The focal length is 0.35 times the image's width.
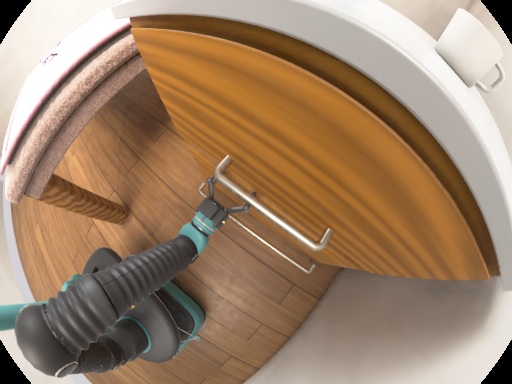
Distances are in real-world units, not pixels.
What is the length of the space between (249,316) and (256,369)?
1.276ft

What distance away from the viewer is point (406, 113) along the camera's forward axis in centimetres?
9.6

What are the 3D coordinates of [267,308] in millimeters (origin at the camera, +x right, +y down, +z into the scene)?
(60, 603, 785)

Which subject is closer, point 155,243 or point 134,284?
point 134,284

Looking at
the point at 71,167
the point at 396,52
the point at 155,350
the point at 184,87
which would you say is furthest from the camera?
the point at 71,167

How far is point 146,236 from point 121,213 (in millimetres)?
197

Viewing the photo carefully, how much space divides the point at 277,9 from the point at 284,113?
0.109 metres

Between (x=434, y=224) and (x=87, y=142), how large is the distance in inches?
76.42

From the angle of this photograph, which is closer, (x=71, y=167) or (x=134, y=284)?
(x=134, y=284)

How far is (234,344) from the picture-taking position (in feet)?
2.324

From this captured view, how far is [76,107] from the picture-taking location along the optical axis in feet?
0.960

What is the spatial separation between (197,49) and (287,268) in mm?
928

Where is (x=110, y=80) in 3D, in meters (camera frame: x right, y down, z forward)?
(-0.464, -0.355, 0.351)

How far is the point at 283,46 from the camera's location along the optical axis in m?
0.120

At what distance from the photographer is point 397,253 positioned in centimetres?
23.1

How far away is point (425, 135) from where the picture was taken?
94 mm

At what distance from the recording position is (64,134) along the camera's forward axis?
300 millimetres

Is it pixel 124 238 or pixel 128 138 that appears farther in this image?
pixel 128 138

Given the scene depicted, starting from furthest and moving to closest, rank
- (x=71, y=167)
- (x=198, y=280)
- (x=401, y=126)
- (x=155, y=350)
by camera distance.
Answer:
(x=71, y=167) → (x=198, y=280) → (x=155, y=350) → (x=401, y=126)

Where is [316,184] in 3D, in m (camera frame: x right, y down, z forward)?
(0.089, -0.011, 0.250)

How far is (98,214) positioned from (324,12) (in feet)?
3.319

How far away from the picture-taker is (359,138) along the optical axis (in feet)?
0.445

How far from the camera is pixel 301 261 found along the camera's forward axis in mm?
867
